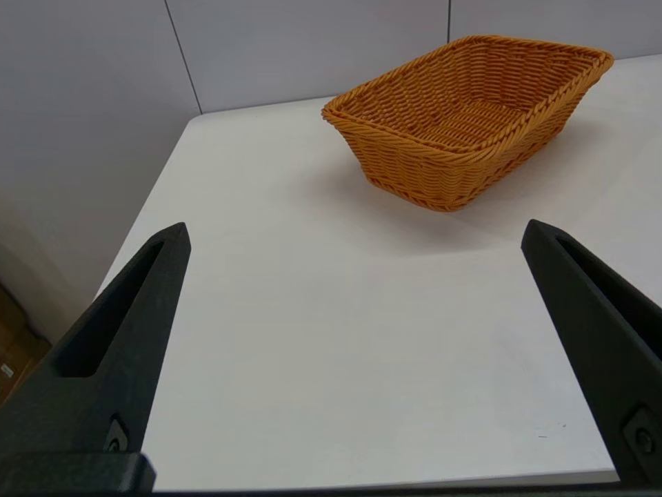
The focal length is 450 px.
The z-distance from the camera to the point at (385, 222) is 448mm.
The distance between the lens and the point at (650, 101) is 580mm.
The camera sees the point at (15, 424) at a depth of 64mm.
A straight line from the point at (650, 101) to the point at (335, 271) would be 498mm long.
